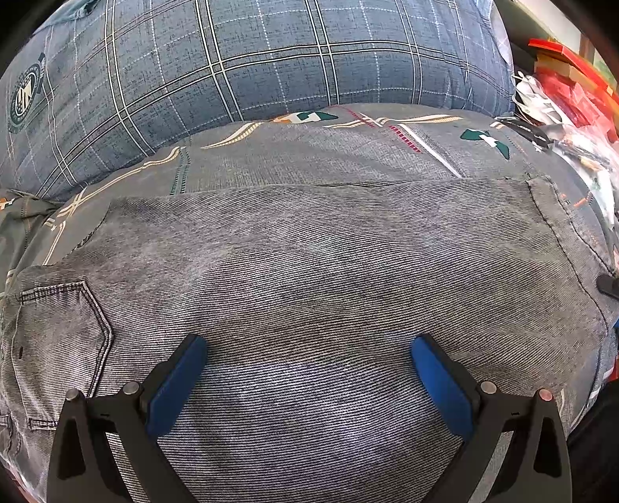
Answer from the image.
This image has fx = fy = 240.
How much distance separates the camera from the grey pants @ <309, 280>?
11.2 centimetres.

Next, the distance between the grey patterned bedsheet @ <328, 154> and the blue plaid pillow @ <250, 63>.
20.1 centimetres.

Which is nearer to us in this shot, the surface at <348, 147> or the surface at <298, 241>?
The surface at <298, 241>.

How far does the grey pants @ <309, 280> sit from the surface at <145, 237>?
11.1 centimetres.

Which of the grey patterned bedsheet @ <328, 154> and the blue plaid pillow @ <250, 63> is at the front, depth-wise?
The grey patterned bedsheet.

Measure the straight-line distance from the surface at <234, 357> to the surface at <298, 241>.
6.5 centimetres.

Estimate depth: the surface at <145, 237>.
13.1 centimetres.

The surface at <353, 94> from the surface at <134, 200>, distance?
32.2 centimetres.

